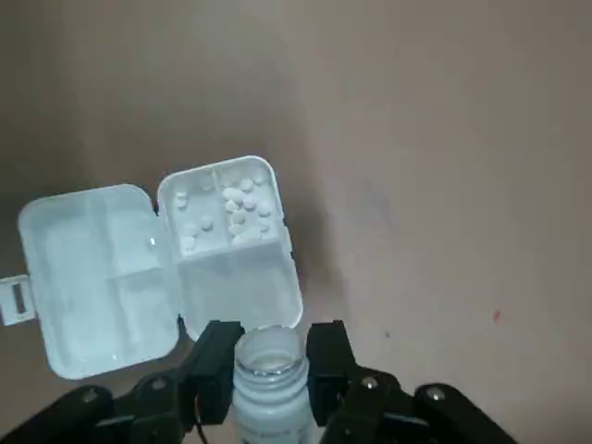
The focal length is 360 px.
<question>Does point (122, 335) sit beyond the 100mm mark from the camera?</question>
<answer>yes</answer>
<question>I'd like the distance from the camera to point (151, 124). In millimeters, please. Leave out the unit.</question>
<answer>235</answer>
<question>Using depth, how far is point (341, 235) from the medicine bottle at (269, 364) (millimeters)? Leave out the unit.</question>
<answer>135</answer>
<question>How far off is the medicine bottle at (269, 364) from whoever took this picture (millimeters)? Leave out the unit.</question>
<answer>117</answer>
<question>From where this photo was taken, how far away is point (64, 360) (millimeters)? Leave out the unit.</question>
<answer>211</answer>
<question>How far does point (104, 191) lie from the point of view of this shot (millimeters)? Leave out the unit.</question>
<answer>217</answer>
